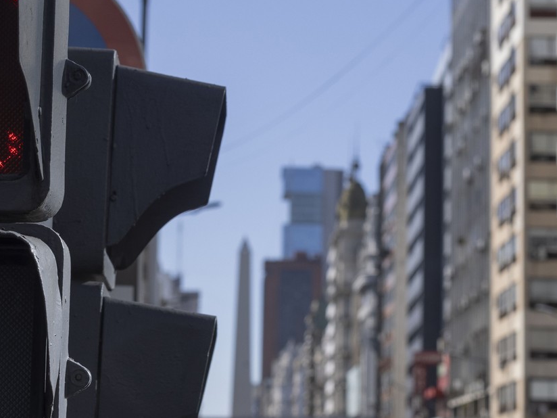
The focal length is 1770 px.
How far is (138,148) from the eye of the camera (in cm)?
350

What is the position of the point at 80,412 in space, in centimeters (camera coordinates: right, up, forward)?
(-38, -39, 340)

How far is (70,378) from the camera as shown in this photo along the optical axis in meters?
3.11

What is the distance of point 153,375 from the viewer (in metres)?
3.42

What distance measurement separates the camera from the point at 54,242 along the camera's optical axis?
2894 mm

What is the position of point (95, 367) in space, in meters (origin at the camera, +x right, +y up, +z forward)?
(-0.35, -0.30, 3.42)

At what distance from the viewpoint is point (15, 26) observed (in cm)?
289

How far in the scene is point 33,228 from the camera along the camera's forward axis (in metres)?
2.88

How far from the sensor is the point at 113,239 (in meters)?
3.48

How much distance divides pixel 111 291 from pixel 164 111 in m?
0.47

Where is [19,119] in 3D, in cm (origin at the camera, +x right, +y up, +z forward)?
(-42, 15, 290)

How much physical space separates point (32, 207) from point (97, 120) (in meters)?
0.64

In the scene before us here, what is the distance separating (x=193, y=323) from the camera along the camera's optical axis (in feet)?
11.4

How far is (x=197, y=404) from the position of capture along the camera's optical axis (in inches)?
135

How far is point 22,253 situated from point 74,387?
1.24ft
